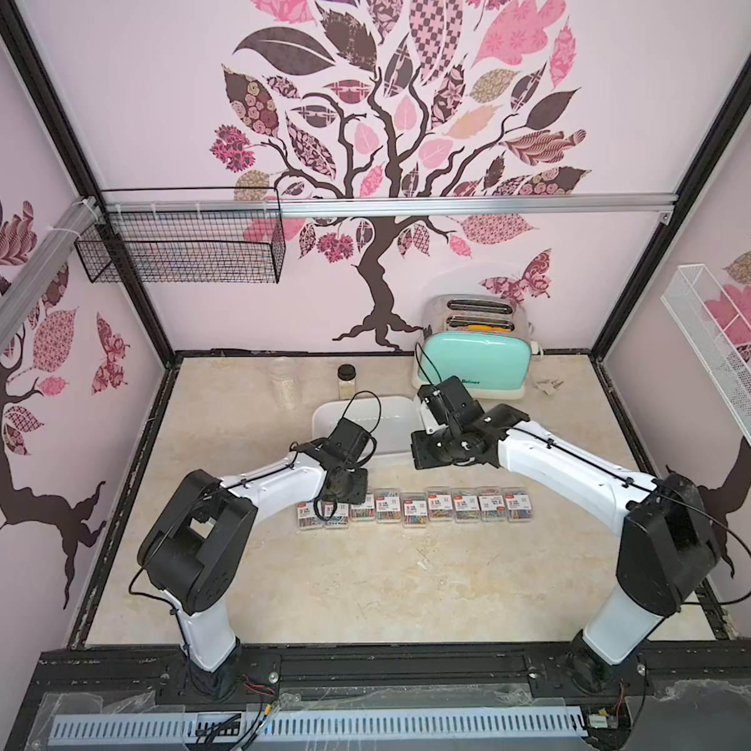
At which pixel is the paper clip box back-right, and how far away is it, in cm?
(466, 500), 93.5 cm
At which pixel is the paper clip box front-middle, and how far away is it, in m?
(340, 518), 0.918 m
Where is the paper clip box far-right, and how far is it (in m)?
(440, 499), 0.936 m
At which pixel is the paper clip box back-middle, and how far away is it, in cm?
(492, 502), 93.2 cm
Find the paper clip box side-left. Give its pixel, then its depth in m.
(415, 507), 0.921 m
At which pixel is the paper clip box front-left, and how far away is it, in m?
(387, 501), 0.933 m
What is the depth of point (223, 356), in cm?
124.8
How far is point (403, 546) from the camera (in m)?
0.903
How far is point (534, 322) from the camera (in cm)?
119.6
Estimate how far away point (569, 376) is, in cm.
119.4
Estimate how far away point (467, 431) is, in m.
0.642
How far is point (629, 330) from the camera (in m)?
1.173
